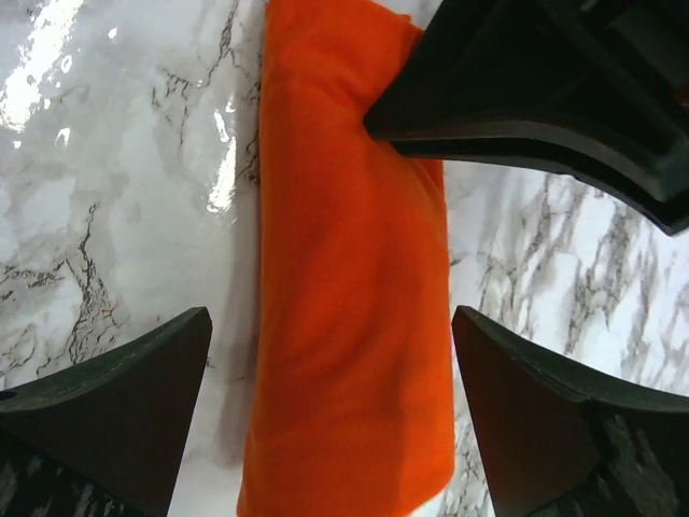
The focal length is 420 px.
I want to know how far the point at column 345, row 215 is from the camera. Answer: approximately 167 mm
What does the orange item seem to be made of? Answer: Soft cloth
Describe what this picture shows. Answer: A folded piece of bright orange fabric lies on a shiny white and grey marble-patterned surface, with three dark gripper fingers around it.
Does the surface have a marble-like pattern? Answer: Yes, it has a marble-like pattern.
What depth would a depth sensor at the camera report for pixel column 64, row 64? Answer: approximately 154 mm
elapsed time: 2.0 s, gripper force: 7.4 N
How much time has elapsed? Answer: The elapsed time is 2.0 s.
